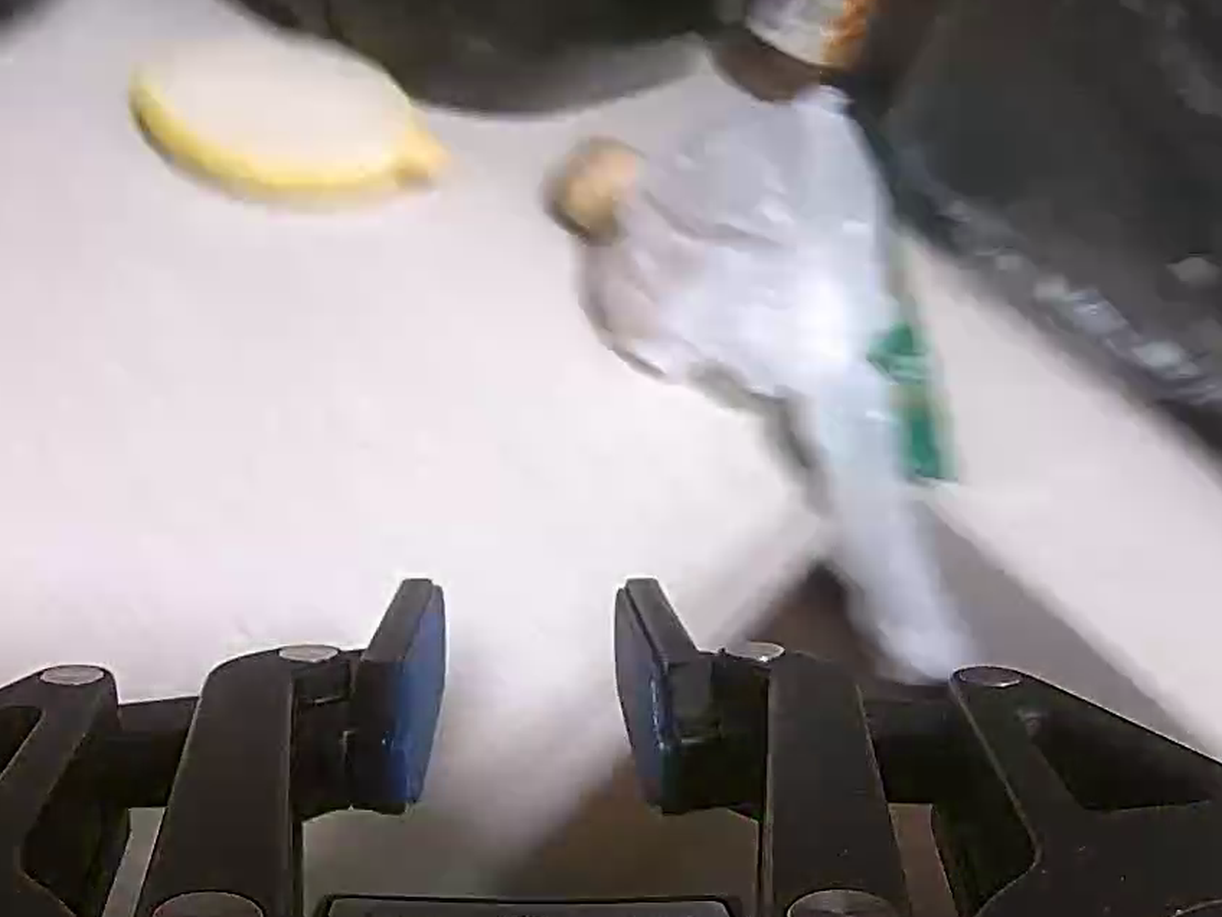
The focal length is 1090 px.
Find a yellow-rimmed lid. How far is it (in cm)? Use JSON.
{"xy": [274, 113], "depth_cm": 38.7}
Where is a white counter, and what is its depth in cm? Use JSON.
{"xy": [16, 375], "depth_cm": 27.3}
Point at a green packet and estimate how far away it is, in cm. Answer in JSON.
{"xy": [918, 402], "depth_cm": 36.5}
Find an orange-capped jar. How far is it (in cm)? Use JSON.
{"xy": [809, 0], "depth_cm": 53.4}
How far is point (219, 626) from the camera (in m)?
0.237
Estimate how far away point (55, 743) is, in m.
0.080
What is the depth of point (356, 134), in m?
0.393
